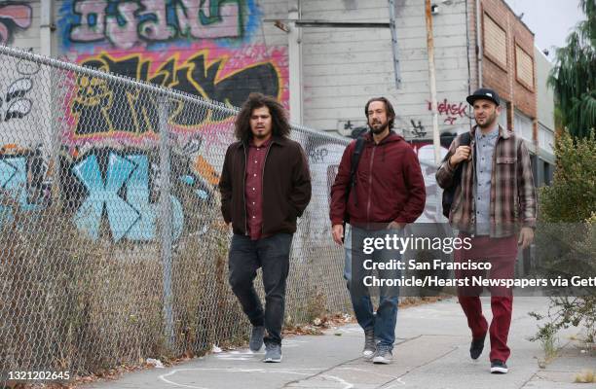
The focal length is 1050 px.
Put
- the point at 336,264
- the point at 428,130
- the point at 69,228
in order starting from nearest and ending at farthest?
the point at 69,228, the point at 336,264, the point at 428,130

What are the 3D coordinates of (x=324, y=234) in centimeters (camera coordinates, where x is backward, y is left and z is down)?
(-1172, -30, 45)

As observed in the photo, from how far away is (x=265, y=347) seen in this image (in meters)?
8.13

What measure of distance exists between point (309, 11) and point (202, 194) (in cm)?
1586

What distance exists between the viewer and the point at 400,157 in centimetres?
773

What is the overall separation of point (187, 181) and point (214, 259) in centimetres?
74

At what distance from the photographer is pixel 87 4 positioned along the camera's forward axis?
25.1 m

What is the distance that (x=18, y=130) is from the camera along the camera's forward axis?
20.3 ft

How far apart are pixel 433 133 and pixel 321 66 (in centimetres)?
358

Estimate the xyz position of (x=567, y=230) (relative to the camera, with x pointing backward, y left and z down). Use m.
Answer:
(-8.45, -2.16, 0.29)

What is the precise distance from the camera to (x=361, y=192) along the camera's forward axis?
25.6 feet

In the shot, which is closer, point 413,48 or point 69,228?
point 69,228

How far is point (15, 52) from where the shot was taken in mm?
5941

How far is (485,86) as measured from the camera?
24.0m

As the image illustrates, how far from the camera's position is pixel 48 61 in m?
6.41

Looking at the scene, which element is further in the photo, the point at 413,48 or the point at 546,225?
the point at 413,48

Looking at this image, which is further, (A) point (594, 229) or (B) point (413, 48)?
(B) point (413, 48)

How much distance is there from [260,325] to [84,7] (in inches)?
722

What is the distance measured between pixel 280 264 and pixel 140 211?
3.59ft

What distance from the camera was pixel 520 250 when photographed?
7.63 meters

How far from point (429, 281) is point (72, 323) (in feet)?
9.47

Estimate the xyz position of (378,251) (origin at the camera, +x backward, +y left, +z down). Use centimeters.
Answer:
(-776, -59, 42)

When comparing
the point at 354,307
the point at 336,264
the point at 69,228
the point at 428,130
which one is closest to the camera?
the point at 69,228
